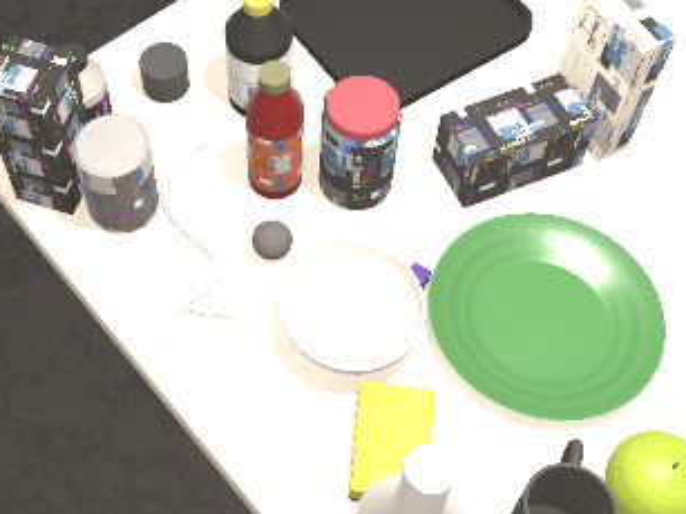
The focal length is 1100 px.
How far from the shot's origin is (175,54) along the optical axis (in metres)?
1.158

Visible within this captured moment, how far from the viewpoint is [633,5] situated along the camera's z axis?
1045 mm

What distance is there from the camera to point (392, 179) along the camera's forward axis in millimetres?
1116

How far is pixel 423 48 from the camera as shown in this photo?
1231 millimetres

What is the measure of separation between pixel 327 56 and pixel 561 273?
1.143 ft

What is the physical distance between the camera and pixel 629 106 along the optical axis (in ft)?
3.595

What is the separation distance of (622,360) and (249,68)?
0.447 m

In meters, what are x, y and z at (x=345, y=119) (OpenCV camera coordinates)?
(0.002, -0.127, 1.014)

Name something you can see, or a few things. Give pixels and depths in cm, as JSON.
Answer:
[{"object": "ball", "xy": [271, 240], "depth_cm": 105.8}, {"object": "bottle", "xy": [275, 132], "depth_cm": 102.5}, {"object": "cylinder", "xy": [164, 72], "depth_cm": 114.5}]

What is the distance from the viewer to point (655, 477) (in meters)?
0.926

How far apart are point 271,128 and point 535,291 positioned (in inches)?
11.63

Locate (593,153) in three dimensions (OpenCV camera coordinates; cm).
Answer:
(25.4, -10.9, 116.8)

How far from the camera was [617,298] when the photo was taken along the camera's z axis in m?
1.080

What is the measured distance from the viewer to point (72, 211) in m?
1.098

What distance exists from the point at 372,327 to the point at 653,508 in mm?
282
